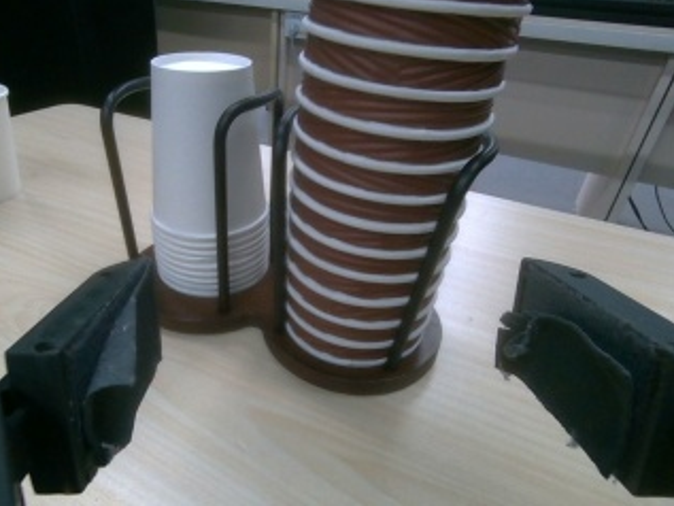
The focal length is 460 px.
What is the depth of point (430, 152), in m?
0.18
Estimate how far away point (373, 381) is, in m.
0.24
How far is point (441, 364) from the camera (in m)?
0.27
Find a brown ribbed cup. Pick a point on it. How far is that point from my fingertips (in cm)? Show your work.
Where the fingertips would meet: at (327, 278), depth ≈ 11.2 cm
Brown ribbed cup: at (375, 107), depth ≈ 17.2 cm
Ahead = object depth - fingertip depth = 17.2 - 11.2 = 6.0 cm
Right of the fingertips ≈ 2.3 cm
Down from the fingertips ≈ -6.0 cm
Distance = sqrt(ahead^2 + right^2 + down^2) = sqrt(6.0^2 + 2.3^2 + (-6.0)^2) = 8.8 cm
